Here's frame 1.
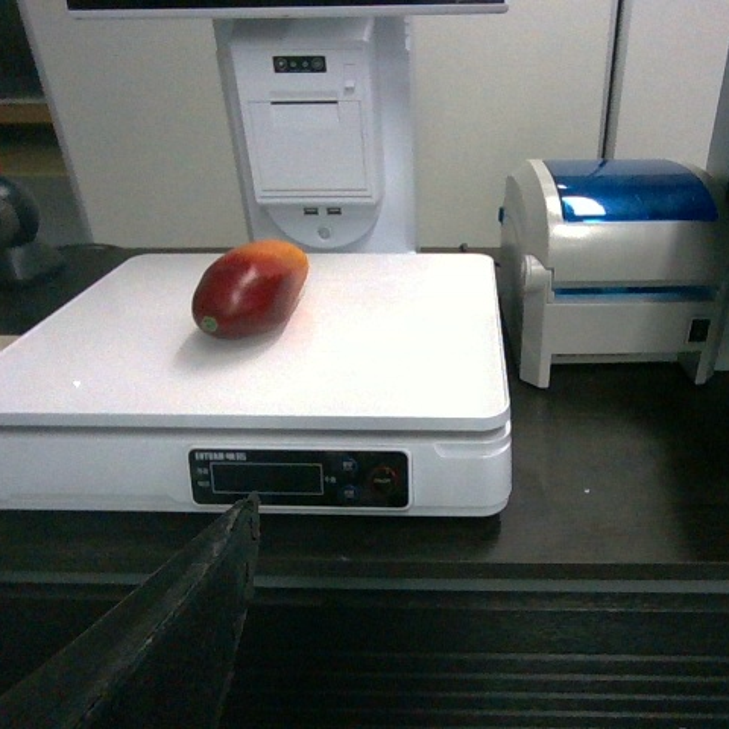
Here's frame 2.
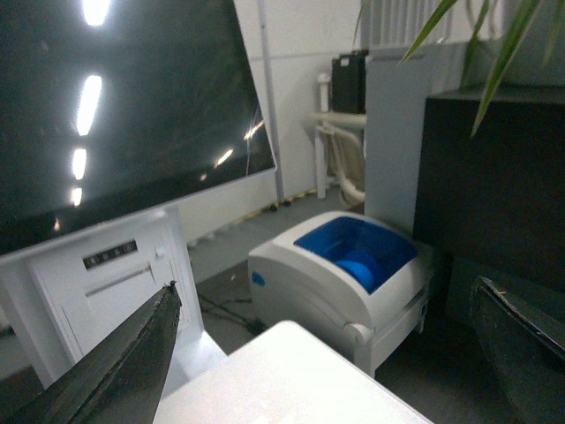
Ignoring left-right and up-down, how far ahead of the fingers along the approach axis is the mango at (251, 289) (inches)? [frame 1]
11.9 in

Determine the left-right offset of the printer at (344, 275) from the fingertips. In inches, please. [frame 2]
2.3 in right

